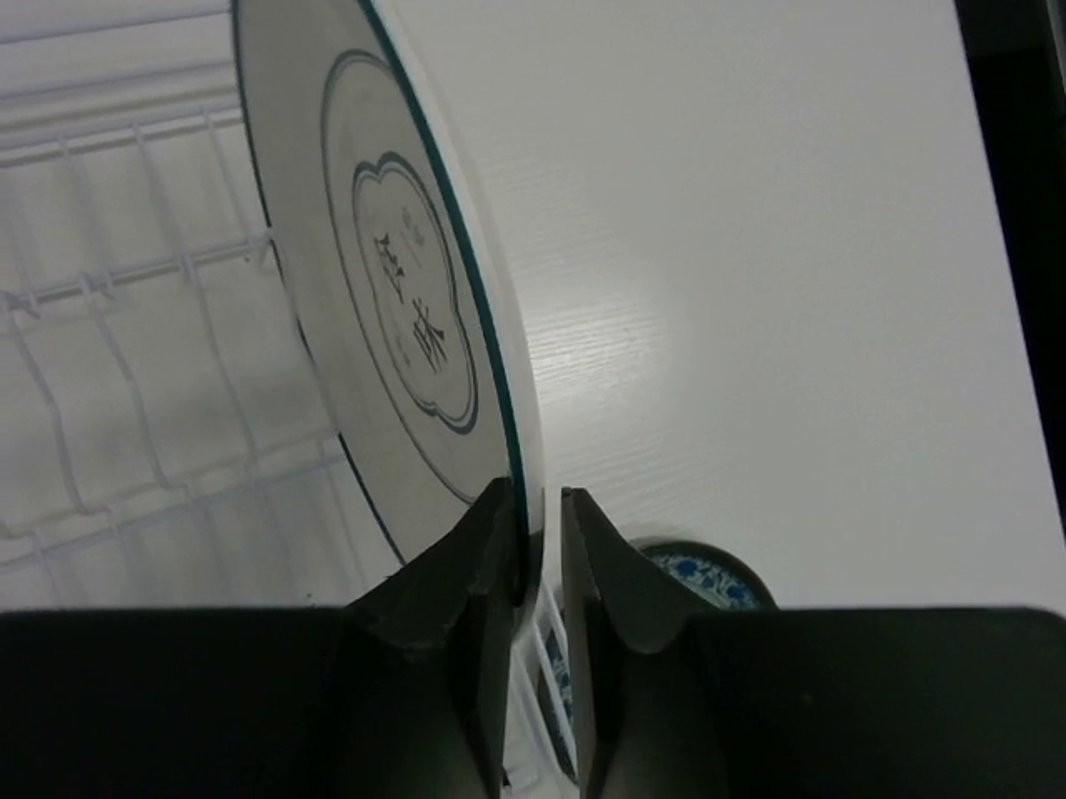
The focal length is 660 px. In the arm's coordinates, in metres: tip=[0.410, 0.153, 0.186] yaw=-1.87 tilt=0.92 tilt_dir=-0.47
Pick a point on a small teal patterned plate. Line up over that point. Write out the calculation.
Small teal patterned plate: at (708, 568)
Going straight down, the gripper lands at: (532, 502)
Gap right in the image ≈ 0.145 m
Gap up in the image ≈ -0.061 m
Image right, in the arm's axes = (cos(yaw), sin(yaw)) = (cos(-1.87), sin(-1.87)) = (-0.295, -0.956)
Image up, in the arm's axes = (-sin(yaw), cos(yaw)) = (0.956, -0.295)
Move = gap right * image right + gap up * image up = 0.145 * (-0.295, -0.956) + (-0.061) * (0.956, -0.295) = (-0.101, -0.121) m
Target = tip + move = (0.410, 0.153) + (-0.101, -0.121) = (0.309, 0.032) m
Length of the move = sqrt((-0.101)^2 + (-0.121)^2) = 0.158 m
Lined up already (within 0.02 m)? 0.158 >= 0.02, so no
